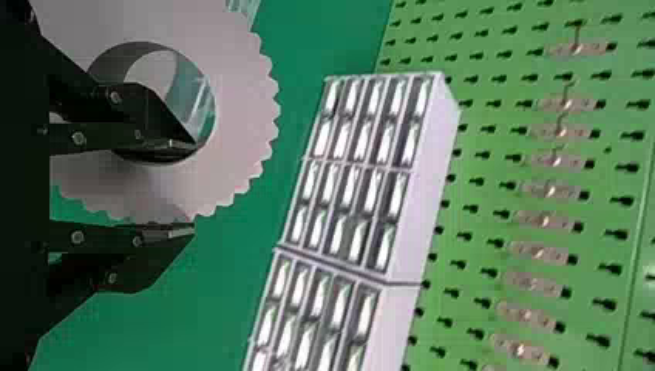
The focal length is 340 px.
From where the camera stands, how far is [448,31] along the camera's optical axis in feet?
2.278

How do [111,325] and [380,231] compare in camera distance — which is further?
[380,231]

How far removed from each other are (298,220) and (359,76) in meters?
0.279

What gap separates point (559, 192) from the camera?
1.702 ft

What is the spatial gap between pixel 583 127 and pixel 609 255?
0.200 meters

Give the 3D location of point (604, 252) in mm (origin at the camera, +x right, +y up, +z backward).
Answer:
(395, -92, -472)

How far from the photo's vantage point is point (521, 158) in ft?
1.856

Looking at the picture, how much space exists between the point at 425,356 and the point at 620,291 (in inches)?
11.73

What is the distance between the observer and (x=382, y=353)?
500mm

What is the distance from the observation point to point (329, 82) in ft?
2.072

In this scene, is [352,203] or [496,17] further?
[496,17]

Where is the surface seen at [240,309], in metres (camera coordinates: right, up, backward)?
(-0.147, -0.201, -0.551)

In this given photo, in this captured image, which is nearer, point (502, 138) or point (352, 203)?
point (352, 203)

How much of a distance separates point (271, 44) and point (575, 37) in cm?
51.2

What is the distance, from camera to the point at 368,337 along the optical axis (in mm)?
463

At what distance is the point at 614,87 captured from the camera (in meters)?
0.514

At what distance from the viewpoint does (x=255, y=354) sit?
0.562 meters

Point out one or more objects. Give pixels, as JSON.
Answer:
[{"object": "gear", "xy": [240, 115]}]
